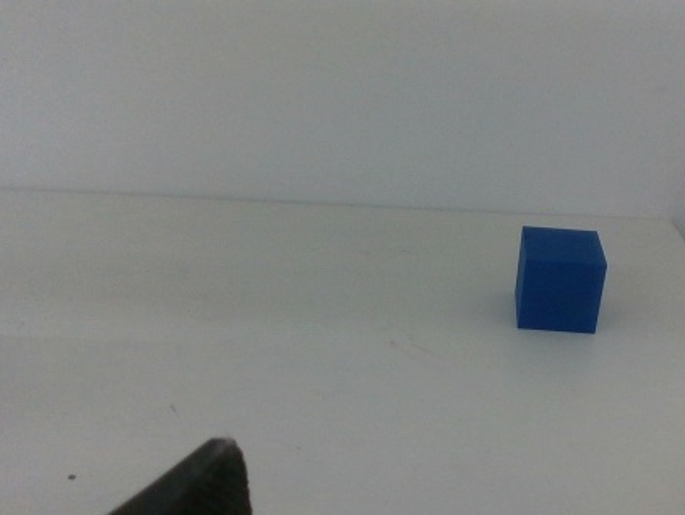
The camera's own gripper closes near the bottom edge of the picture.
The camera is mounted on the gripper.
Lining my fingers up with the blue cube @ (562, 265) takes a sideways move of 2.8 inches right.
The approach-axis offset between the TCP and the blue cube @ (562, 265) is 12.9 inches.
